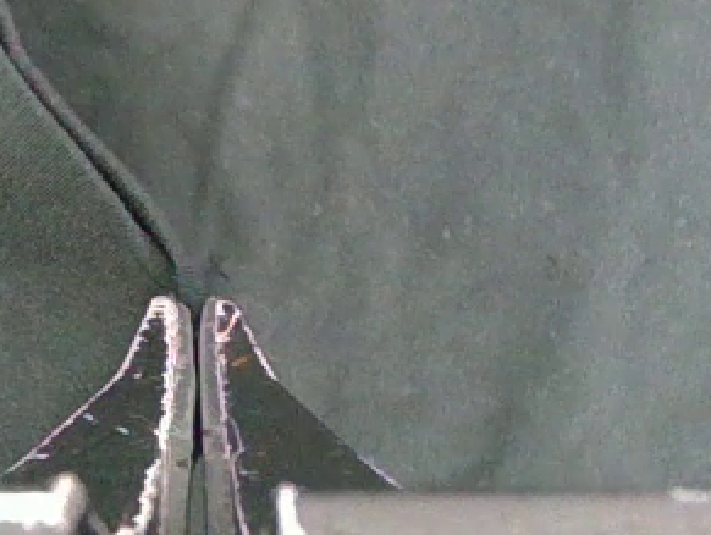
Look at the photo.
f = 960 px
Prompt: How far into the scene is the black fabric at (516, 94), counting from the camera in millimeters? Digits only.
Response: 218

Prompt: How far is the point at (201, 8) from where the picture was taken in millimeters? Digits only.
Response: 200

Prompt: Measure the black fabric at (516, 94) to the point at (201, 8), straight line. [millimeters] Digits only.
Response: 72

